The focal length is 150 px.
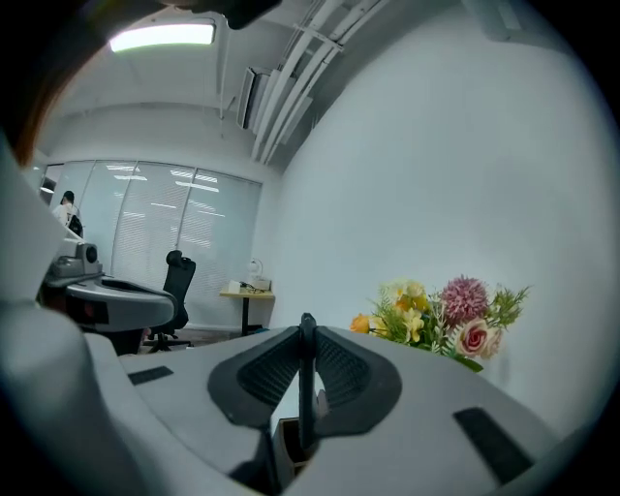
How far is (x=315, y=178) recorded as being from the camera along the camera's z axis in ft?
3.716

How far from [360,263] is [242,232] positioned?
187.6 centimetres

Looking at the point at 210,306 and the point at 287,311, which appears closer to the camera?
the point at 287,311

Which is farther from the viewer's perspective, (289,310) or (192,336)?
(192,336)

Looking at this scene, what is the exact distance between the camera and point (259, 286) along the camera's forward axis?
1.749 m

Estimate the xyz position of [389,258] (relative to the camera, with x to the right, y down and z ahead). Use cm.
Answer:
(28.1, 2.7, 47.6)

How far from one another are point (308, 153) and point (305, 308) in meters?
1.502

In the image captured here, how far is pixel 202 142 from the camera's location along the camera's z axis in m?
1.699

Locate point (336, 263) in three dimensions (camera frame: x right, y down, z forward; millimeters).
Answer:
(137, 69, 741)

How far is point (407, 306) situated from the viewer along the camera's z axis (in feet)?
0.640

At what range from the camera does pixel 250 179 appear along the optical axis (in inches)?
80.91

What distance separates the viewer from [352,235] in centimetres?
66.9

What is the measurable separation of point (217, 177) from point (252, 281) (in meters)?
1.633

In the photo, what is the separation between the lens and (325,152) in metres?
1.050

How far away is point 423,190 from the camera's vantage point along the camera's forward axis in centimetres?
38.1

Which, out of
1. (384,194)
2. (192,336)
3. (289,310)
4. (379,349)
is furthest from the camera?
(192,336)

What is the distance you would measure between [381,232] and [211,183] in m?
2.347
